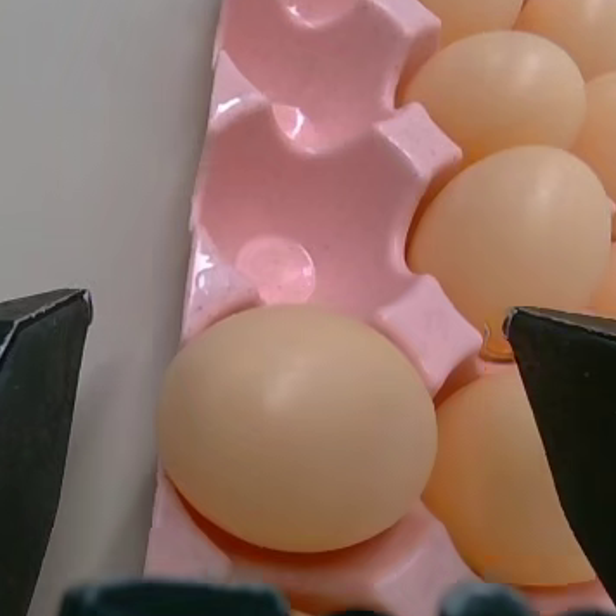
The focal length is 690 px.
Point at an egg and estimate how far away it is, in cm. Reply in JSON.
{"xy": [295, 421], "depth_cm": 9.7}
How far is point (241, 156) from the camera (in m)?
0.141
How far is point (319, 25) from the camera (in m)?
0.177
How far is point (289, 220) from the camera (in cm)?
15.1
